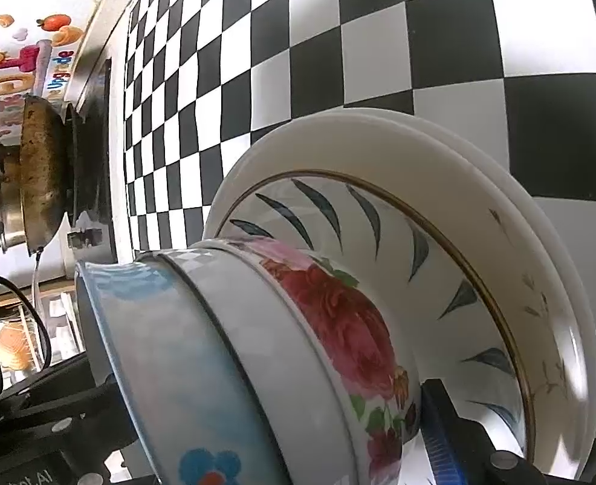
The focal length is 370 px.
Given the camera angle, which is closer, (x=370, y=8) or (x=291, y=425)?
(x=291, y=425)

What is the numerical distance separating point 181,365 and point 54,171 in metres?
0.64

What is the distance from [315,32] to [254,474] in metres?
0.21

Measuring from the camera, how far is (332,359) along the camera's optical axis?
3.42 inches

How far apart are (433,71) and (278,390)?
5.39 inches

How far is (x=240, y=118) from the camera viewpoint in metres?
0.25

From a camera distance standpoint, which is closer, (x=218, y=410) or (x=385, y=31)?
(x=218, y=410)

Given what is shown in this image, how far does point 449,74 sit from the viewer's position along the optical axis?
5.27 inches

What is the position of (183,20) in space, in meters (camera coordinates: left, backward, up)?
(0.122, -0.316, 0.225)

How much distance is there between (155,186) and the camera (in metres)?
0.40

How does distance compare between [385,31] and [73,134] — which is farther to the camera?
[73,134]

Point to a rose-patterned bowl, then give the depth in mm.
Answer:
(351, 329), 96 mm

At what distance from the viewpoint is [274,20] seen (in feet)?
0.70

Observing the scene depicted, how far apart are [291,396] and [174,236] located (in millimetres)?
328

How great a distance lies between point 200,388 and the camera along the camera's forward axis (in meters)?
0.07

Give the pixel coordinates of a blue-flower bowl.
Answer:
[206,402]

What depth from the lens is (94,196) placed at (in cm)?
63.0

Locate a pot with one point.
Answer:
(31, 177)

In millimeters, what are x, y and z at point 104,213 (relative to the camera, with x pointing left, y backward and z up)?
(350, -604, 62)

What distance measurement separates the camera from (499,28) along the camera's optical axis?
0.368 feet
